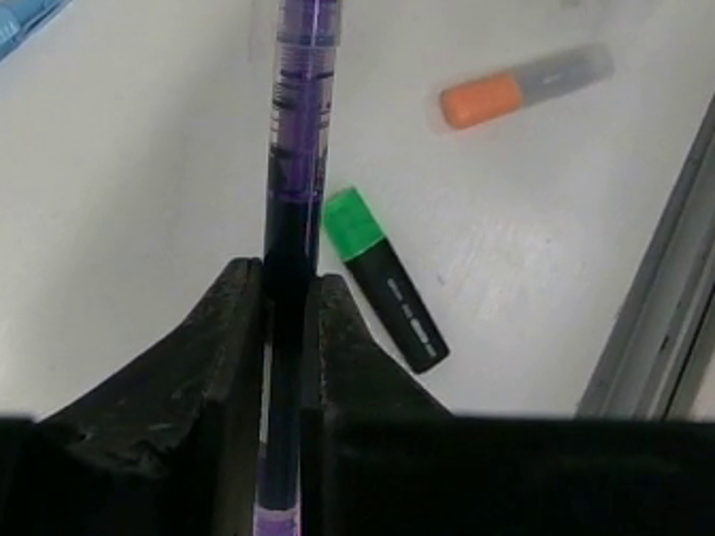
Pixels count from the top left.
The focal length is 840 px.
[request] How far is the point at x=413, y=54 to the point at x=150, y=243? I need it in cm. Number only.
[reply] 18.5
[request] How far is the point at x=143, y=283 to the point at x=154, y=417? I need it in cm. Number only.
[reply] 34.6
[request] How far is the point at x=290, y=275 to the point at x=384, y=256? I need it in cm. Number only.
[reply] 30.7
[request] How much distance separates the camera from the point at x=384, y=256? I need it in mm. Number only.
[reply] 443
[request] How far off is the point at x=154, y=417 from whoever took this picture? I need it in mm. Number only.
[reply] 82
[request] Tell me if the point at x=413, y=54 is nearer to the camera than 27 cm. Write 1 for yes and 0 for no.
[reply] 0
